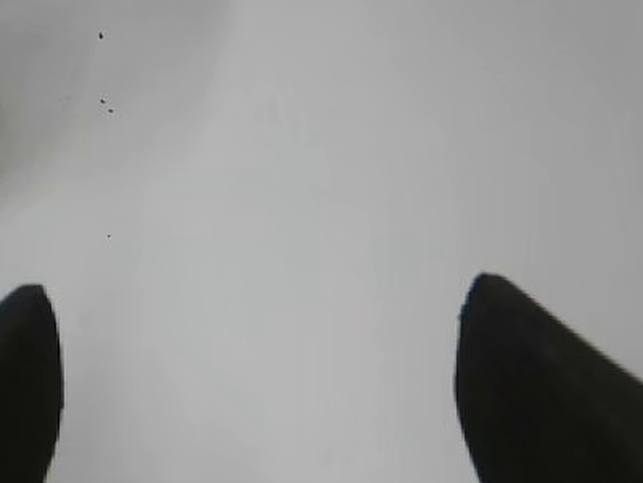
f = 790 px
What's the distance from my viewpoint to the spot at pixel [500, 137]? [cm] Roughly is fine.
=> Roughly 44 centimeters.
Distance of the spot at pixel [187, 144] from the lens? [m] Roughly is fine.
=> Roughly 0.43 meters from the viewpoint.
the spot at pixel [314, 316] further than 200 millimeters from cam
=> yes
